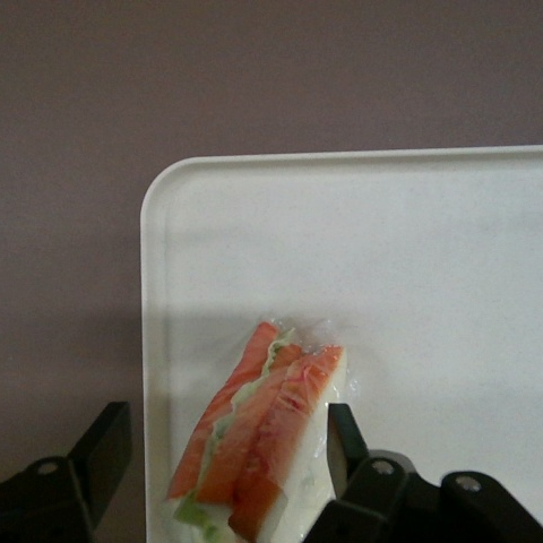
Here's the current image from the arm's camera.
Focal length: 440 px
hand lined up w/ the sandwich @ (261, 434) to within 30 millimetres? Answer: Yes.
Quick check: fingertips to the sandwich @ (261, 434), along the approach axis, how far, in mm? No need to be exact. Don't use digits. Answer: Nine millimetres.
